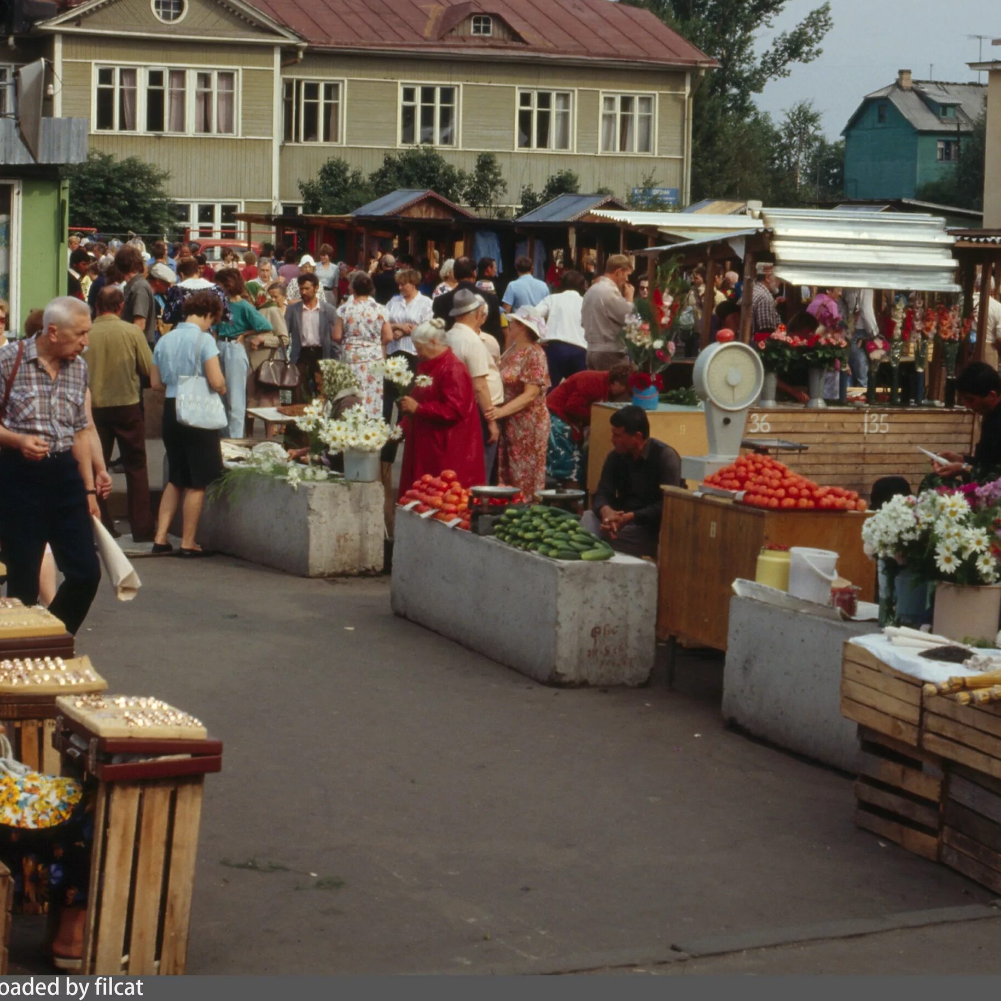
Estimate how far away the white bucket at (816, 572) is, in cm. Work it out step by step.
Endpoints: (817, 548), (817, 604)
Actual size ≈ 25.4 cm
Size in pixels = 604 - 548 = 56 px
Focal length ≈ 1850 px
Depth = focal length × actual size / size in pixels = 1850 × 25.4 / 56 = 839.1 cm
